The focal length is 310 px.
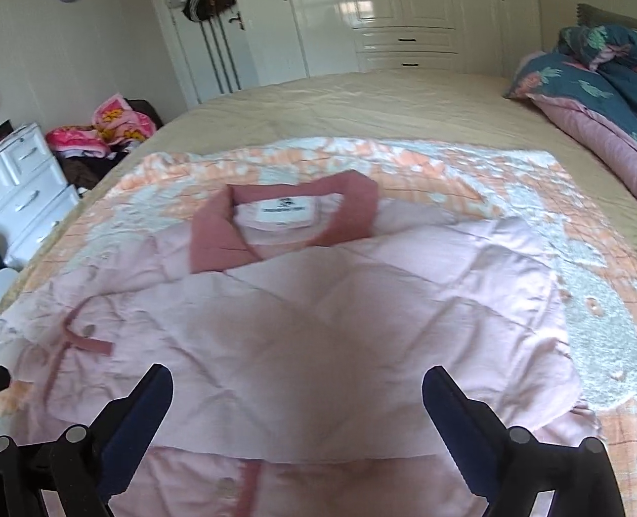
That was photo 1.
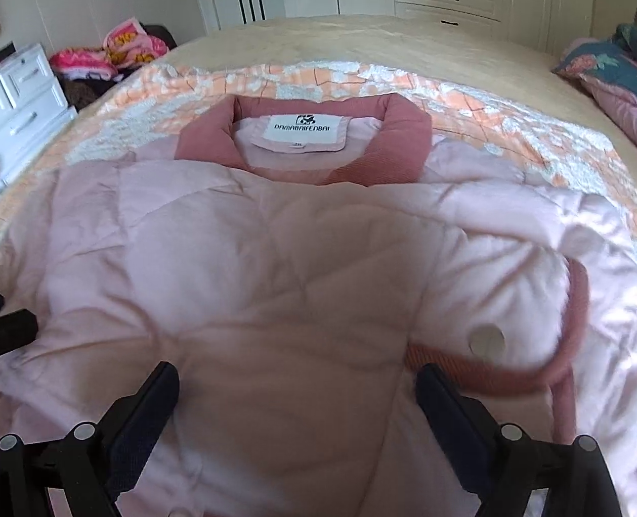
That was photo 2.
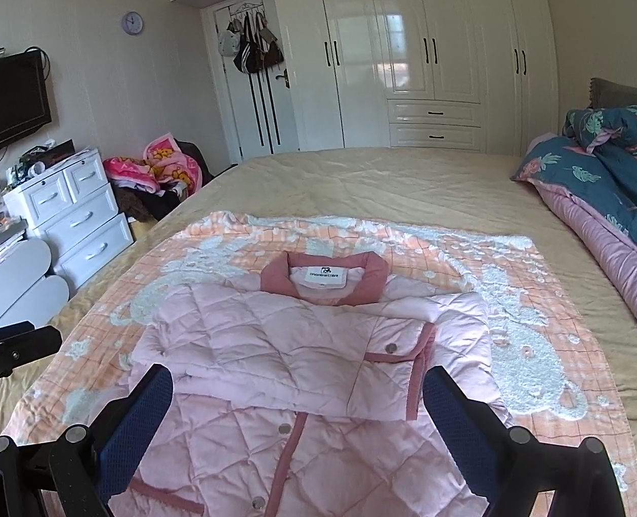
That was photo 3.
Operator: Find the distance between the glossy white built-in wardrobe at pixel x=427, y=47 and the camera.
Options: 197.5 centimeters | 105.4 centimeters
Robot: 197.5 centimeters
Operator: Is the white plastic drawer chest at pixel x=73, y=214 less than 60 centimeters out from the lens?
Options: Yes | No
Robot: No
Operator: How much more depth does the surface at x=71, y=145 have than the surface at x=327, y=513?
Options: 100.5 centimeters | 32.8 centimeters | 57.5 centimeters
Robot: 100.5 centimeters
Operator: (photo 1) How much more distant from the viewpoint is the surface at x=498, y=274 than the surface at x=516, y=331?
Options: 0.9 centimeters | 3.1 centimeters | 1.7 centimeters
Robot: 3.1 centimeters
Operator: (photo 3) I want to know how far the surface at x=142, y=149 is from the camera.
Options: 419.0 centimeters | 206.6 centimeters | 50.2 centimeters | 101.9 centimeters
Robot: 206.6 centimeters
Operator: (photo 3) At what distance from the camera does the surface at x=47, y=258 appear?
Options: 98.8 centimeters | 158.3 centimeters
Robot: 98.8 centimeters
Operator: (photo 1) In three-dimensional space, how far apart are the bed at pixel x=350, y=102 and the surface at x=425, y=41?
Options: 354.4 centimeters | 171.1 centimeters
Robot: 171.1 centimeters
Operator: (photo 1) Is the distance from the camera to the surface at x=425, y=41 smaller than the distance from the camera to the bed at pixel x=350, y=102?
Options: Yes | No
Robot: No
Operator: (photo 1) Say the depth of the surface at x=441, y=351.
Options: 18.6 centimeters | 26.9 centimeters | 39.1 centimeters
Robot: 18.6 centimeters
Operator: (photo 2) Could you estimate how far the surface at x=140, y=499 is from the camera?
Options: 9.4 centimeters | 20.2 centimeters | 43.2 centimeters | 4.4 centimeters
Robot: 9.4 centimeters
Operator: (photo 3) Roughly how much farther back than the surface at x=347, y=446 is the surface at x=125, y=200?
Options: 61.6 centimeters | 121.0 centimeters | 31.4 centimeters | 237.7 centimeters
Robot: 121.0 centimeters
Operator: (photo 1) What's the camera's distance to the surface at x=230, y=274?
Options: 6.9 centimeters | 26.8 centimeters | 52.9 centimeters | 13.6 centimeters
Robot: 26.8 centimeters
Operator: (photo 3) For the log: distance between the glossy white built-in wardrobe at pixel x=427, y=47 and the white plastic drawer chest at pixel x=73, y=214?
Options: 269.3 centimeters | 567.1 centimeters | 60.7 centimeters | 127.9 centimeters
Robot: 269.3 centimeters
